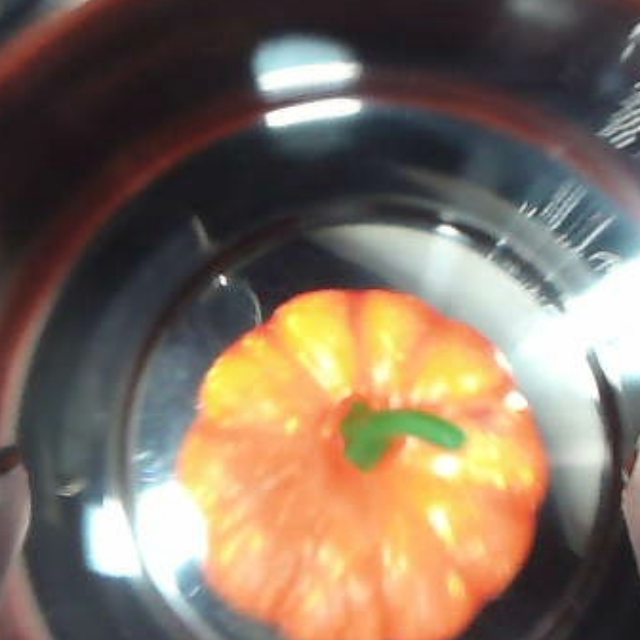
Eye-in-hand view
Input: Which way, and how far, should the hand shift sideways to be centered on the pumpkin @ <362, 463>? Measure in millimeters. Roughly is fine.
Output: Right by 7 mm.
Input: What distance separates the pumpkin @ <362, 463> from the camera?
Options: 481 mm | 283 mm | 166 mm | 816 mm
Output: 166 mm
